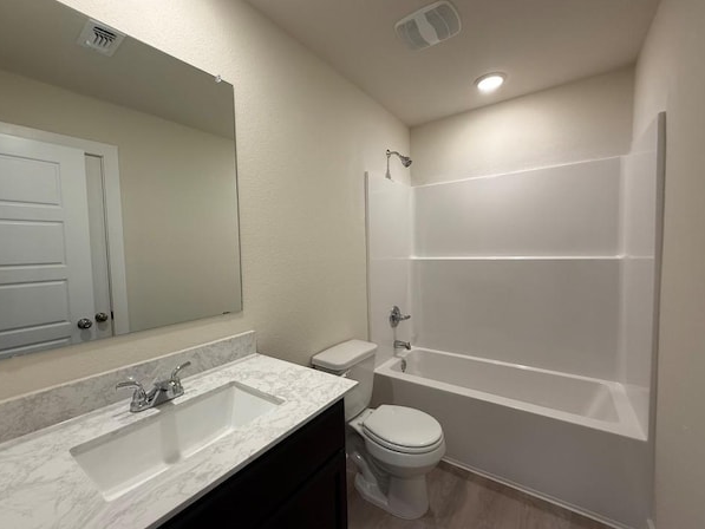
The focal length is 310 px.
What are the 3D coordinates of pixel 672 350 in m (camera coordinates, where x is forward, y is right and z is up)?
(1.23, 1.23, -0.33)

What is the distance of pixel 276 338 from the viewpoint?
5.00 ft

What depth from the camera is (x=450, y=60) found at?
6.15ft

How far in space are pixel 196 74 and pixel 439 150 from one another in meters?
2.08

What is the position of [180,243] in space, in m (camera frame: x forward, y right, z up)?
(1.19, -0.67, 0.08)

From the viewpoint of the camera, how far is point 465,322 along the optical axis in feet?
8.55

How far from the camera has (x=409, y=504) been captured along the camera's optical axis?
5.17ft

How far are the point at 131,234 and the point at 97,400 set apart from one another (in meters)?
0.53

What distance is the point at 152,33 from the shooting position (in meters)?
1.07

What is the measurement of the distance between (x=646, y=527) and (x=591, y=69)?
8.35ft

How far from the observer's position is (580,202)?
2.19 metres

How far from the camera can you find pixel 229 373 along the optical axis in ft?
3.94

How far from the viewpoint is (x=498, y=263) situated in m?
2.44

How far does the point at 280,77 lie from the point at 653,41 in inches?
72.6

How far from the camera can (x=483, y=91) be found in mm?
2251

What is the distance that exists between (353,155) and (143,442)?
1.84 meters

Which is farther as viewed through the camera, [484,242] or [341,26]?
[484,242]

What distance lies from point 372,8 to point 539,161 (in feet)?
5.41

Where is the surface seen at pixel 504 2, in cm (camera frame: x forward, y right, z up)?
(144, 69, 120)

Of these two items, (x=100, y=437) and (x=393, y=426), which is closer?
(x=100, y=437)

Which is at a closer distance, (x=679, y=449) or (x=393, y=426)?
(x=679, y=449)

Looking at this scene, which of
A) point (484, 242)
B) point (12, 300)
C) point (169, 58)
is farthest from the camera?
point (484, 242)

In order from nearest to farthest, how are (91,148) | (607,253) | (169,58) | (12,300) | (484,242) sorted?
(12,300) < (91,148) < (169,58) < (607,253) < (484,242)
